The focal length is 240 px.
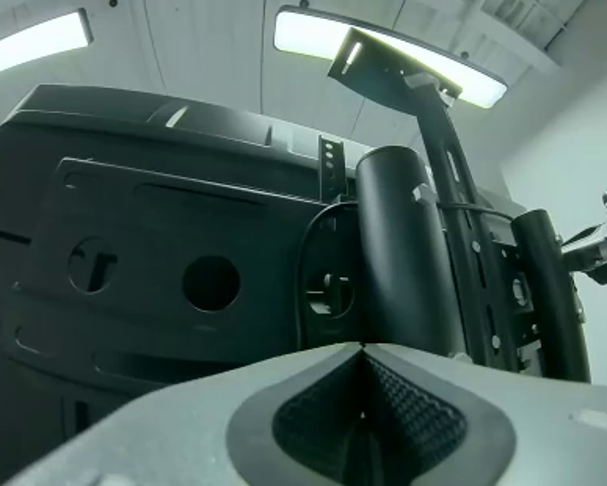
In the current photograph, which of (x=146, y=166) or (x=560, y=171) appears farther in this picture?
(x=560, y=171)

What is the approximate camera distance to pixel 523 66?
35.17 inches

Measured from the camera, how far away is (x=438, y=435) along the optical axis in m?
0.055

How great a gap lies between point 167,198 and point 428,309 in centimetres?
15.4

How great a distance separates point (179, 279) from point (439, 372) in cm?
12.6

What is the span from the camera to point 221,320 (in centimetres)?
11.9

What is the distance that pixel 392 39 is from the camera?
0.736 meters

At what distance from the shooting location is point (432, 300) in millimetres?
100

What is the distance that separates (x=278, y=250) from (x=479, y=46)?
174.6 centimetres

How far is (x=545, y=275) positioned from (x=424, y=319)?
0.202m

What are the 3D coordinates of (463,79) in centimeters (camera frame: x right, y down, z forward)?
(73.6, -80.5, 82.0)

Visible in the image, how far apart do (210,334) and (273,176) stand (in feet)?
0.642

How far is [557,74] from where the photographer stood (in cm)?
70.5

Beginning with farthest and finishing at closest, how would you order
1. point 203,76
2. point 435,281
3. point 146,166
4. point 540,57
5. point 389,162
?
point 203,76, point 540,57, point 146,166, point 389,162, point 435,281

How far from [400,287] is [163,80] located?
78.28 inches

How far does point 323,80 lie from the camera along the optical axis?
136.8cm

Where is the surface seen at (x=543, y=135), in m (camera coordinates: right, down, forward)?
(1.439, -0.669, 0.900)

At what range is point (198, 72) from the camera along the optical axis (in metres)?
1.342

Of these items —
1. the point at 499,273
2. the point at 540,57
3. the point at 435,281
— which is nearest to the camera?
the point at 435,281

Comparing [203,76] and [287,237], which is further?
[203,76]

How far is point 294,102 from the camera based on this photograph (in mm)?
1550

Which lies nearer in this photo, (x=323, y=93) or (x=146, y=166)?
(x=146, y=166)

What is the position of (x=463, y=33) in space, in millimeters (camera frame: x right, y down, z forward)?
(795, -1141, 806)
